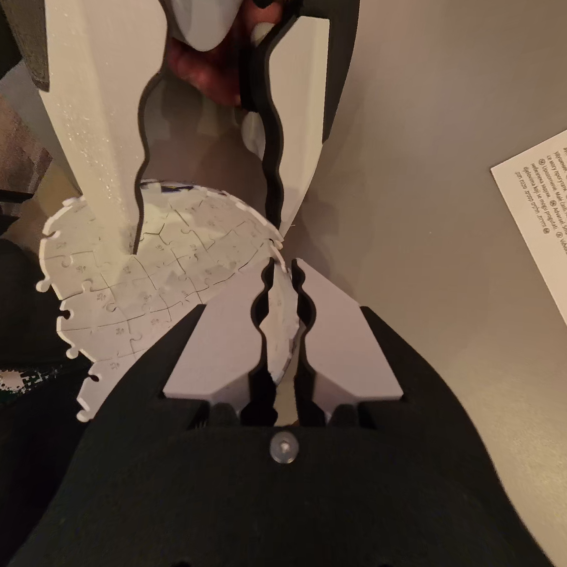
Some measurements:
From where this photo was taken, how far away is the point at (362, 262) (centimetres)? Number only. 15.7
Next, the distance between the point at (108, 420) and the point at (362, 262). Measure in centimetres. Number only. 14.6
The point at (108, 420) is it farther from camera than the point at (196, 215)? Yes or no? No
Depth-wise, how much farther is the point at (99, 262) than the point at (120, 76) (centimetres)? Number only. 6.1
